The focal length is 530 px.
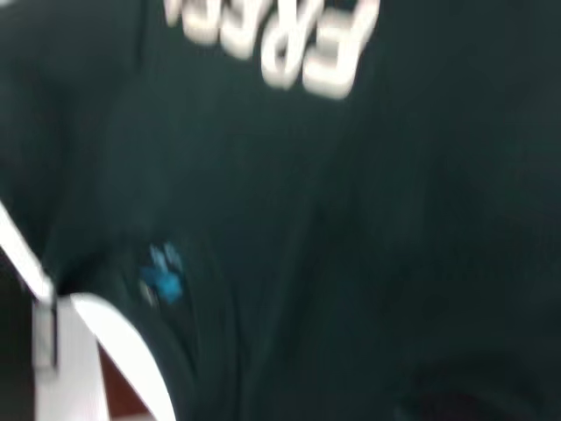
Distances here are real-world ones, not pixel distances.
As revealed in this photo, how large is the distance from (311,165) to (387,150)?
0.04 metres

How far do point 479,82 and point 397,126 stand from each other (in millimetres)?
41

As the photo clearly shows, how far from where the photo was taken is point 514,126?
0.754ft

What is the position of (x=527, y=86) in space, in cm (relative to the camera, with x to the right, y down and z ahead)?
(10.2, -5.3, 22.6)

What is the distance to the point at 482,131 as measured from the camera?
9.33 inches

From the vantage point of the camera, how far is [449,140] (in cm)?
24.5

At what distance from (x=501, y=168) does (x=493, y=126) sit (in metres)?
0.02

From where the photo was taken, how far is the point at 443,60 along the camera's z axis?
24.6 centimetres

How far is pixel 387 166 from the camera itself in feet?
0.86

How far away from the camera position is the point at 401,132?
0.847 feet

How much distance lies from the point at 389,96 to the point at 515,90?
5.8 cm

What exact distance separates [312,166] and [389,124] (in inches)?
1.84

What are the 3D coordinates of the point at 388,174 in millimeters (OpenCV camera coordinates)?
(51, -18, 262)

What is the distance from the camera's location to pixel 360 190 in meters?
0.27

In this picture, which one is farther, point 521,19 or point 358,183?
point 358,183

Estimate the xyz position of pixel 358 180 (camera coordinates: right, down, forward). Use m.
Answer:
(0.037, -0.016, 0.270)

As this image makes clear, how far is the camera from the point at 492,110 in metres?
0.23

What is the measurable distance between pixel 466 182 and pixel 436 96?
0.04 meters

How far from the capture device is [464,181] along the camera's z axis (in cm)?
24.1

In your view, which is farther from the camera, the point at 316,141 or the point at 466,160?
the point at 316,141
